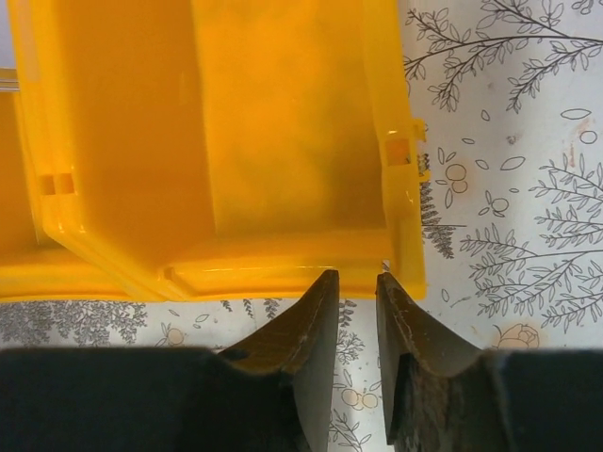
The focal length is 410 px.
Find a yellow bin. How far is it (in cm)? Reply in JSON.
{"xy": [223, 134], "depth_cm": 20.4}
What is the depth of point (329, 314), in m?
0.112
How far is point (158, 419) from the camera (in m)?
0.030
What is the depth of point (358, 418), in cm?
21.1
